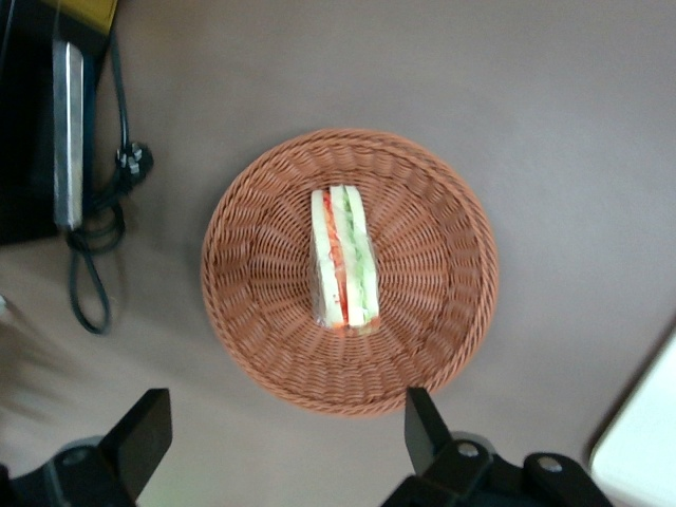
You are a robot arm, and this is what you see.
[INFO] pixel (236,21) depth (from camera): 41 cm.
[INFO] pixel (288,179) camera range: 41 cm.
[INFO] depth at pixel (557,409): 46 cm.
[INFO] pixel (343,314) camera distance: 34 cm.
